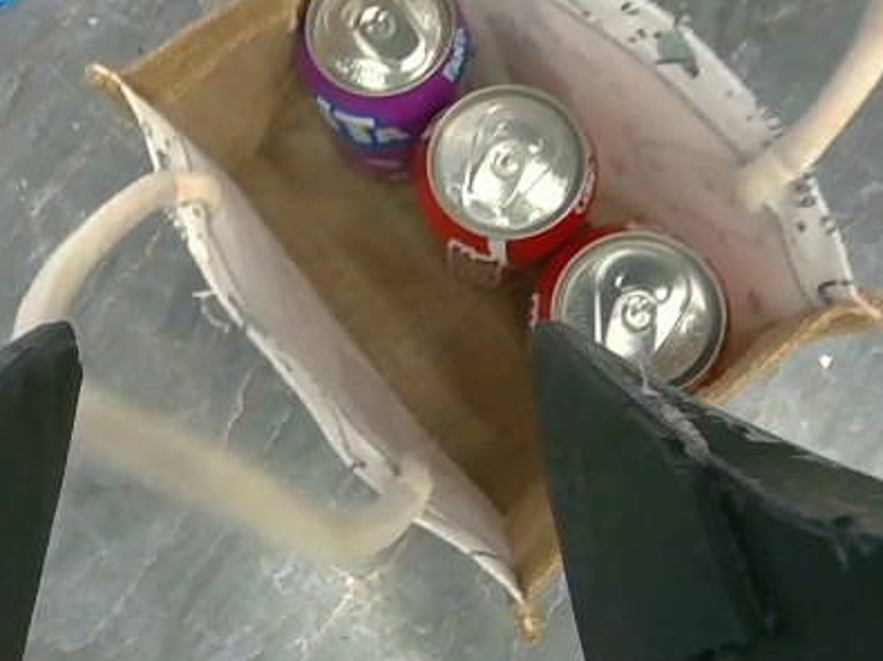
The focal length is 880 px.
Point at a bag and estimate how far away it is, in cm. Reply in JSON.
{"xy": [405, 360], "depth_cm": 39.8}
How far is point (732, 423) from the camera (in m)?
0.098
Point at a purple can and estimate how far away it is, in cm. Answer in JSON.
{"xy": [385, 48], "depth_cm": 31.2}
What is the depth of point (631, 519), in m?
0.101
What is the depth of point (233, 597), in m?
0.391
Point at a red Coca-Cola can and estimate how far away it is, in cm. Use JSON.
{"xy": [506, 168], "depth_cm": 29.4}
